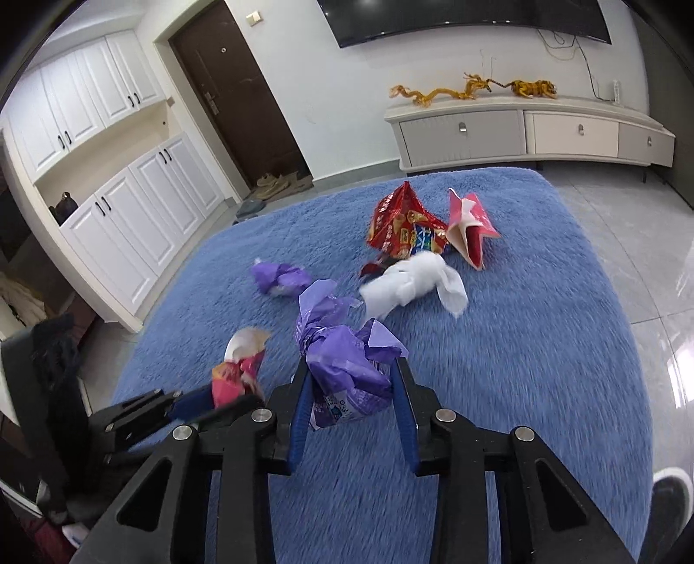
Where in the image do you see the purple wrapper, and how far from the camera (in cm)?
(347, 369), 10.6 cm

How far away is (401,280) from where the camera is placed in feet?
0.584

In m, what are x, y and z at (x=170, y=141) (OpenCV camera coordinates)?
(-1.562, -1.323, 1.608)

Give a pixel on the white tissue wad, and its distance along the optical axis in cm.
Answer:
(412, 284), 18.0 cm

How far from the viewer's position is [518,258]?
18.7 cm

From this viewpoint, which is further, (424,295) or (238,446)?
(424,295)

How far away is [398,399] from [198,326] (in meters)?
0.280

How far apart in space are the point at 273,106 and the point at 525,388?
2.395 meters

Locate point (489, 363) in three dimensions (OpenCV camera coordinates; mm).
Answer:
(83, 41, 146)

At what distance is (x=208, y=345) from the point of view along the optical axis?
0.839ft

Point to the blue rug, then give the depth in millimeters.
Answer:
[542,347], 136 millimeters

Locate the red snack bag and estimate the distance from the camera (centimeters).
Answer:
[404, 230], 21.7 centimeters

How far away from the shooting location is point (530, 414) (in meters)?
0.115

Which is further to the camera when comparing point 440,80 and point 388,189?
point 440,80

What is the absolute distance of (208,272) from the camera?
37.0 cm

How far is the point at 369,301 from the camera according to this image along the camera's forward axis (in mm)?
174

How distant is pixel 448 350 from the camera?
163 mm

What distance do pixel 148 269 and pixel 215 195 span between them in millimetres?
1009

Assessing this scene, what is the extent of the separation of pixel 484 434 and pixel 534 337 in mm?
108

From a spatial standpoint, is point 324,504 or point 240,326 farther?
point 240,326

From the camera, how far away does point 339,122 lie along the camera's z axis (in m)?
1.282

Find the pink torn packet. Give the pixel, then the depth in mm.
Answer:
(471,230), 181 mm
